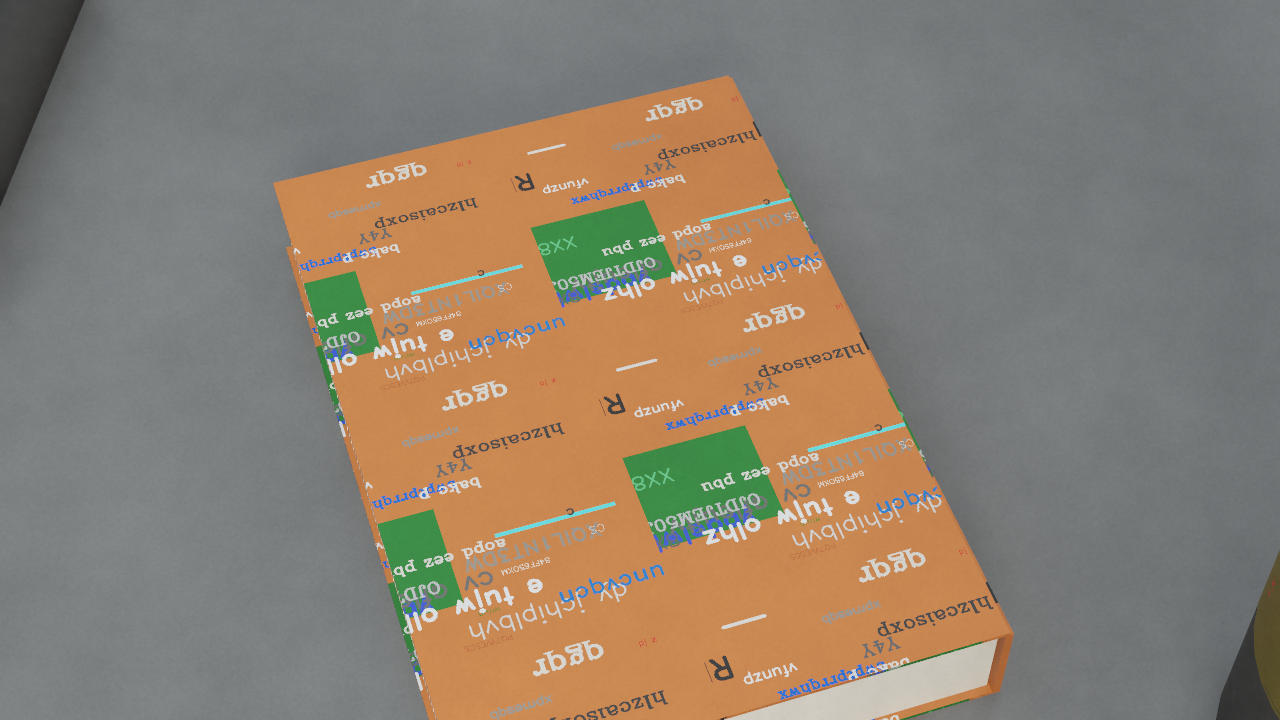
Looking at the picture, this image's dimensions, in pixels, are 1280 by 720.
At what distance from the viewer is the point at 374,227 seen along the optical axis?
0.553 meters

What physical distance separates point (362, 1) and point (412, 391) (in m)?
0.171

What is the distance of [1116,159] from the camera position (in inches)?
23.75

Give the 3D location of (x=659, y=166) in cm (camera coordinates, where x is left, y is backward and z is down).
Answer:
(-0.5, -56.6, -5.0)

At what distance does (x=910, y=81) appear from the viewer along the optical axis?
0.623 meters

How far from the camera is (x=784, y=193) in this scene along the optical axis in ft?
1.837

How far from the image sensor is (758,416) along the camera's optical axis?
0.515m

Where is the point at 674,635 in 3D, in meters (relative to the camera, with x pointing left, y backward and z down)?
(-0.008, -0.478, 0.061)

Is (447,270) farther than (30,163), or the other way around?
(30,163)

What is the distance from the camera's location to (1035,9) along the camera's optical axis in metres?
0.641

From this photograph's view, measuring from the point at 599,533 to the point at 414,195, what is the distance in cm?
11.6

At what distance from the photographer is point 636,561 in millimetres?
490

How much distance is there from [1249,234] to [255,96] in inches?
11.01

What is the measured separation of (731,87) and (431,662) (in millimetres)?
191

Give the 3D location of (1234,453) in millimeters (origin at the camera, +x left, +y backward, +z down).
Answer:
(-148, -540, 23)

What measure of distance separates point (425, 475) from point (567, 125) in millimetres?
118

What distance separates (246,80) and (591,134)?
0.114 metres

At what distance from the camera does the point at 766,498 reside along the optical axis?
1.642ft

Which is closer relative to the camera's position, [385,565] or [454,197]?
[385,565]

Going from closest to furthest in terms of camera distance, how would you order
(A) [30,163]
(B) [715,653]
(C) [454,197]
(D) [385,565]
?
(B) [715,653] → (D) [385,565] → (C) [454,197] → (A) [30,163]

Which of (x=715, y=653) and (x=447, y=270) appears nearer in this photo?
(x=715, y=653)

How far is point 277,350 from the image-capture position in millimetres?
562

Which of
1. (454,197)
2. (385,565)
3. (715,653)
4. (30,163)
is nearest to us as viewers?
(715,653)
